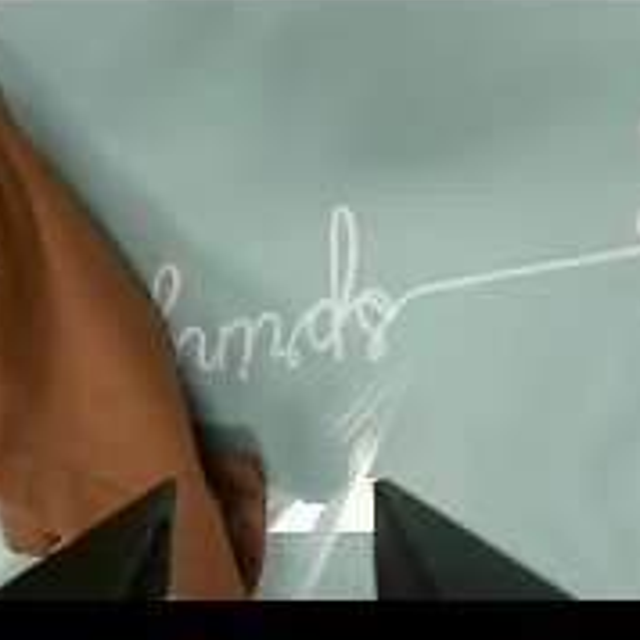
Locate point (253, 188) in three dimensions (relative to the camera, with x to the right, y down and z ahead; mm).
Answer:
(-20, -39, 245)

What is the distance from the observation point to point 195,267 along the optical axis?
266 millimetres

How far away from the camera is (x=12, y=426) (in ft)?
0.952

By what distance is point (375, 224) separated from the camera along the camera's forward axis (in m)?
0.233

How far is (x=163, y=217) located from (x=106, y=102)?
3.9 centimetres

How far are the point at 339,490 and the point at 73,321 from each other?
106mm

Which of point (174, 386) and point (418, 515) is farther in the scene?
point (174, 386)

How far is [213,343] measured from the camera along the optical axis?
276 millimetres

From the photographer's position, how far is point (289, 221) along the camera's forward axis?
0.244 meters

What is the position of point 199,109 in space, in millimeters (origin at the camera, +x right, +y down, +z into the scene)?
(-35, -62, 241)

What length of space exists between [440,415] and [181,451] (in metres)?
0.086

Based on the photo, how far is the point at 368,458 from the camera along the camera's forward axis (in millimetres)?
268

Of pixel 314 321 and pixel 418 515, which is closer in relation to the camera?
pixel 418 515

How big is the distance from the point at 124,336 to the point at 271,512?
0.280ft

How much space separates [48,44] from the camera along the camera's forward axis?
255mm

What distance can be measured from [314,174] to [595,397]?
98mm

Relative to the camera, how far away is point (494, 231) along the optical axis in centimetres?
22.0

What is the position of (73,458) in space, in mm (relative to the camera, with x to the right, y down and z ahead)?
(-90, 51, 294)

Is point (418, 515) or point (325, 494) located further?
point (325, 494)

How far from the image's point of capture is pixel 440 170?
0.721 feet

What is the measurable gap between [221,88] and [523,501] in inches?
5.93
